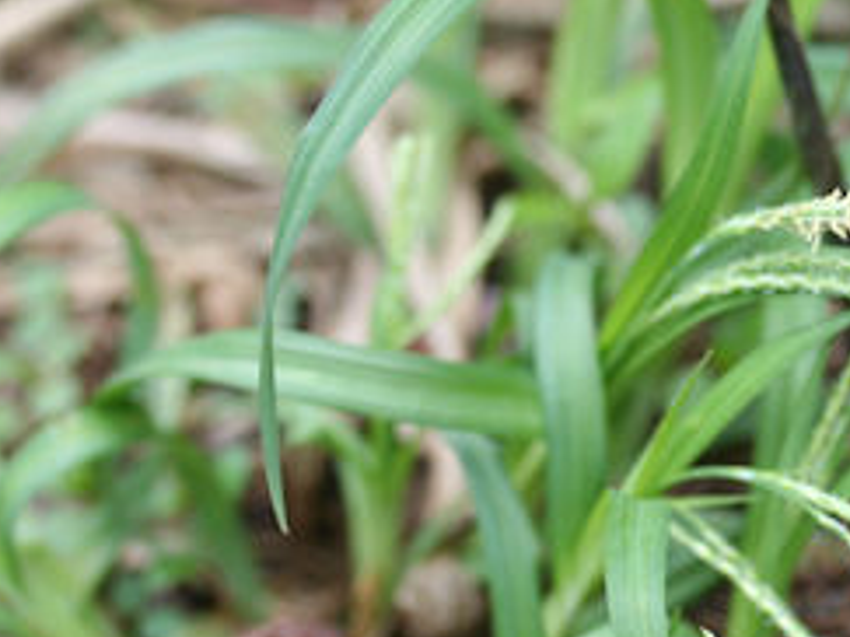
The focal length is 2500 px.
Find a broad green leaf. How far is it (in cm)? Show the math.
Pixel: (358, 379)
Endpoints: (124, 369), (540, 407)
Size in the image = sqrt((540 - 124)^2 + (407 - 369)^2) = 418 px
Physical size ≈ 5.8 cm
Depth = focal length * physical size / size in the image = 2500 * 5.8 / 418 = 34.7 cm
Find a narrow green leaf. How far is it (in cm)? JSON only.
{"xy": [372, 92], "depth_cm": 32.1}
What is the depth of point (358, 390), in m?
0.34
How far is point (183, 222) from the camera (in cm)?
47.1
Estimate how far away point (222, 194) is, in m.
0.48
